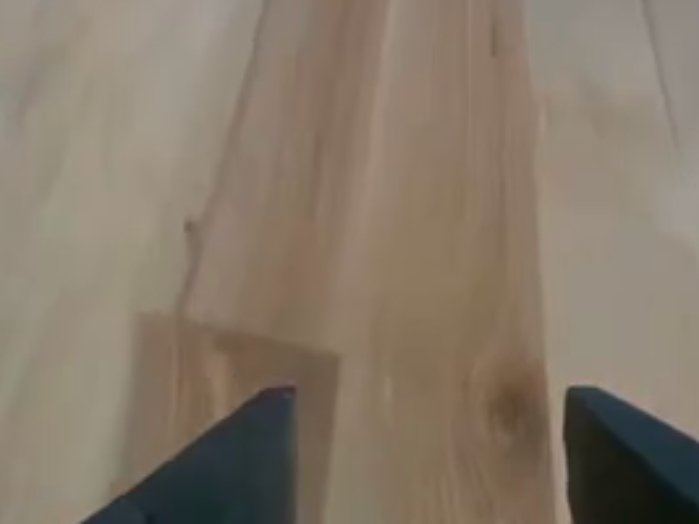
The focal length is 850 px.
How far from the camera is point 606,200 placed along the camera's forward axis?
21.8cm

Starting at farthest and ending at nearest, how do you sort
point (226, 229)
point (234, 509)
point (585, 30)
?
point (585, 30)
point (226, 229)
point (234, 509)

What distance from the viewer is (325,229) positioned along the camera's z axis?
7.44 inches

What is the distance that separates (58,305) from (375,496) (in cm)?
6.9

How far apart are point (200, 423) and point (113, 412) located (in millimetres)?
15

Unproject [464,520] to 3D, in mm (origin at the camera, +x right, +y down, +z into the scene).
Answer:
(21, 46, 152)

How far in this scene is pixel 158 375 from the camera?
0.16m

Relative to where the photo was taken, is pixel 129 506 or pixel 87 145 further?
pixel 87 145

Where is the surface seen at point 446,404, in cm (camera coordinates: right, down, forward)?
(1.9, 2.8, 16.7)

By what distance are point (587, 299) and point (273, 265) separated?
2.86 inches

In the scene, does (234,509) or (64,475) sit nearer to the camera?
(234,509)

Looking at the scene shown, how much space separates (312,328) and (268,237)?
0.03 meters

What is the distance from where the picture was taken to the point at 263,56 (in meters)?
0.22

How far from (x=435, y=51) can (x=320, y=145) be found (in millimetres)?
58

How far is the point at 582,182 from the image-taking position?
0.22 meters

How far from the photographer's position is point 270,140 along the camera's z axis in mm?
203

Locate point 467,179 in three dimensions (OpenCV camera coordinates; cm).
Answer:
(2.9, -2.0, 21.0)

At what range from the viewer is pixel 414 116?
0.22 meters

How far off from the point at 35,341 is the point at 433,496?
0.254 ft

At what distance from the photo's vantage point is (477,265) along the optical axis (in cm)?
19.3

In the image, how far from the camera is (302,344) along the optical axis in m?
0.17

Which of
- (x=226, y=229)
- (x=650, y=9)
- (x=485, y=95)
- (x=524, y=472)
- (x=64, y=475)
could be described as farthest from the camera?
(x=650, y=9)

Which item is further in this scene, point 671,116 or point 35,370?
point 671,116
